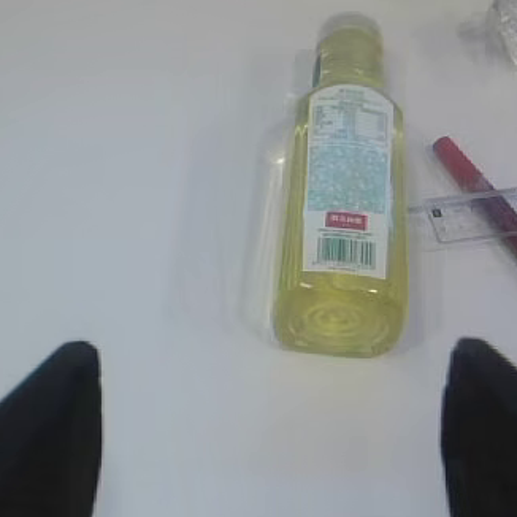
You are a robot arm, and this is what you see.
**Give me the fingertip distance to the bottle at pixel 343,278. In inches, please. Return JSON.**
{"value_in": 8.8}

